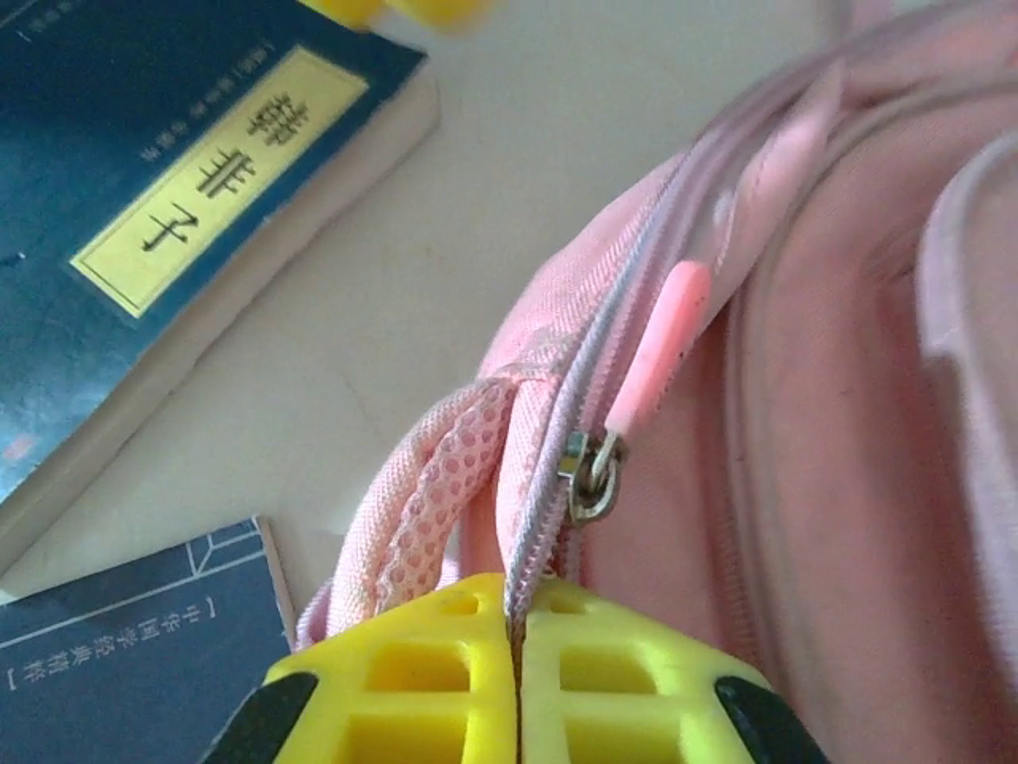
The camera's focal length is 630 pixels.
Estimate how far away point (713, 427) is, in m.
0.157
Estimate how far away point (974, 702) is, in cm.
13.2
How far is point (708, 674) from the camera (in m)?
0.064
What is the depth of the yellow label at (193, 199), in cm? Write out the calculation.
Real size ≈ 9.1 cm
Edge pixels: (102, 291), (330, 63)
Size in the image = √((330 − 102)² + (291 − 63)²) = 322 px
Distance from the camera = focal length × real size / size in the image = 630 × 9.1 / 322 = 17.8 cm
